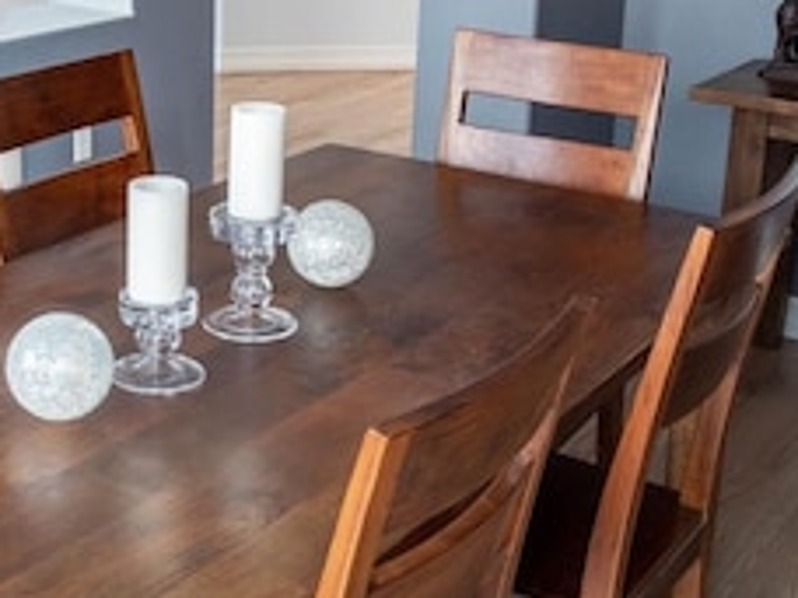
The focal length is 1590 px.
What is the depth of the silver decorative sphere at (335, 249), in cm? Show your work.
Opposite edges: (284, 243), (375, 243)
True span ≈ 12.5 cm
Span in the image = 375 - 284 = 91 px
Depth = focal length * true span / span in the image = 1590 * 12.5 / 91 = 218.4 cm
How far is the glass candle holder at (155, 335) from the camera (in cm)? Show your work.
Opposite edges: (188, 287), (188, 393)
True span ≈ 12.4 cm
Span in the image = 393 - 287 = 106 px
Depth = focal length * true span / span in the image = 1590 * 12.4 / 106 = 186.0 cm
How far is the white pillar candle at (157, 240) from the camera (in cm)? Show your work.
Opposite edges: (157, 174), (156, 306)
True span ≈ 14.8 cm
Span in the image = sqrt((157 - 156)^2 + (306 - 174)^2) = 132 px
Depth = focal length * true span / span in the image = 1590 * 14.8 / 132 = 178.3 cm
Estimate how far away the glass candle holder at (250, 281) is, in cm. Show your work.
Opposite edges: (277, 207), (270, 343)
True span ≈ 17.9 cm
Span in the image = sqrt((277 - 270)^2 + (343 - 207)^2) = 136 px
Depth = focal length * true span / span in the image = 1590 * 17.9 / 136 = 209.3 cm
